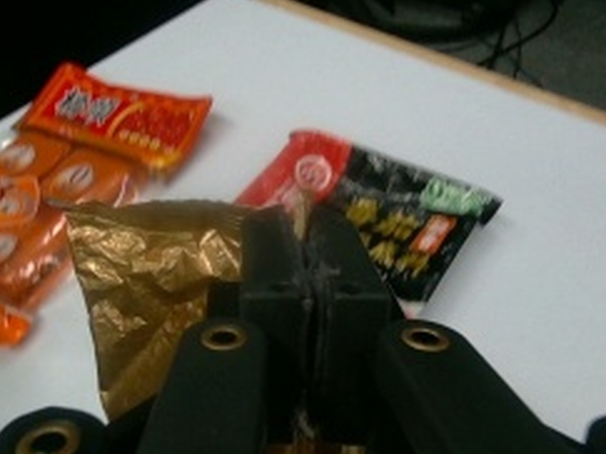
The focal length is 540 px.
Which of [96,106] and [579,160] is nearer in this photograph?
[579,160]

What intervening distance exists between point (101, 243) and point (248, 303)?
0.209ft

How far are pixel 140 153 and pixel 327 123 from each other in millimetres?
156

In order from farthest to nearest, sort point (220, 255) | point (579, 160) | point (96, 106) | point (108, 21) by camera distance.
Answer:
point (108, 21) > point (96, 106) > point (579, 160) > point (220, 255)

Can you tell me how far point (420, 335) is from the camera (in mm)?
77

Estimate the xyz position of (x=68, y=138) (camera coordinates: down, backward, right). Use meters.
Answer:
(-0.076, -0.445, -0.202)

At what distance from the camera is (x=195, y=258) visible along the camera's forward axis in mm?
118

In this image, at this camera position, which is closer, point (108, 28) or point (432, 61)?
point (432, 61)

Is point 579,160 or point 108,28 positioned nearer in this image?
point 579,160

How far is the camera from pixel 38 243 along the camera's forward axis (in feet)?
1.199

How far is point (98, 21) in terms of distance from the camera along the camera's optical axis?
1207mm

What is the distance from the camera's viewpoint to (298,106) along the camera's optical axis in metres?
0.474

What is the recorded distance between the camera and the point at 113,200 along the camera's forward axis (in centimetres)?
39.4

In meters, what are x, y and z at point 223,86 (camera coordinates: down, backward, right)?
(-0.132, -0.504, -0.076)

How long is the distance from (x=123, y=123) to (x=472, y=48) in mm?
1405

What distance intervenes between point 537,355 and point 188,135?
292 mm

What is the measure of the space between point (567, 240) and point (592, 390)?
0.329 feet

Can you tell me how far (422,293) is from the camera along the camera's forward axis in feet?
1.024

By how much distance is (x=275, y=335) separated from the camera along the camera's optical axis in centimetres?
8.0

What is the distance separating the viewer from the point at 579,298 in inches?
13.16

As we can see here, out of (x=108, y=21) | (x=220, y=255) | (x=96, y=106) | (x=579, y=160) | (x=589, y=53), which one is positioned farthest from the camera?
(x=589, y=53)

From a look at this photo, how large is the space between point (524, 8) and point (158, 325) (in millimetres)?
1898

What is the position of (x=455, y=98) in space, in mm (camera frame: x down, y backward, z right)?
(-106, -463, 123)
